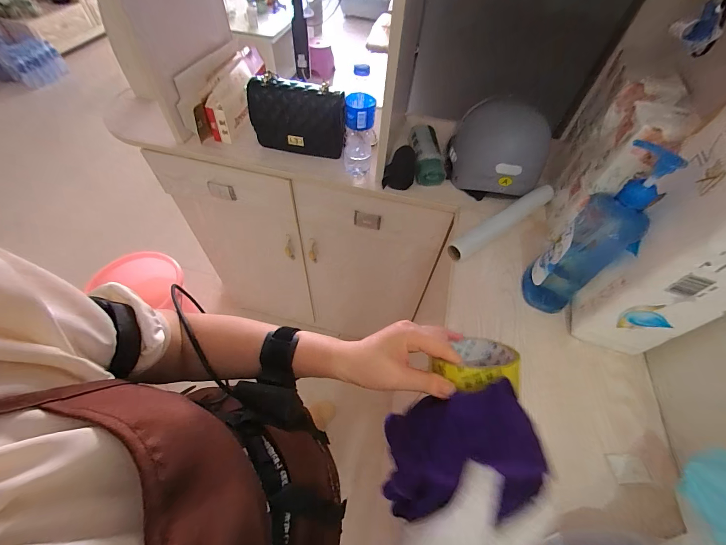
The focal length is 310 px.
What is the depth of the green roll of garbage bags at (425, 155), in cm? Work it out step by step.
Opposite edges: (422, 124), (432, 186)
Real size ≈ 15.3 cm
Apparent size = √((432 - 422)² + (186 - 124)²) = 63 px
Distance = focal length × real size / apparent size = 310 × 15.3 / 63 = 75.3 cm
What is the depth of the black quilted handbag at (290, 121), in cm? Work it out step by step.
Opposite edges: (248, 115), (345, 115)
Real size ≈ 22.8 cm
Apparent size = 345 - 248 = 97 px
Distance = focal length × real size / apparent size = 310 × 22.8 / 97 = 72.9 cm
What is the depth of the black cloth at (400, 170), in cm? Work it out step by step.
Opposite edges: (404, 144), (404, 190)
Real size ≈ 10.8 cm
Apparent size = 190 - 144 = 46 px
Distance = focal length × real size / apparent size = 310 × 10.8 / 46 = 72.8 cm
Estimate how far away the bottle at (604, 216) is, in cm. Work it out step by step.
Opposite edges: (674, 152), (540, 311)
Real size ≈ 30.7 cm
Apparent size = √((674 - 540)² + (311 - 152)²) = 208 px
Distance = focal length × real size / apparent size = 310 × 30.7 / 208 = 45.8 cm
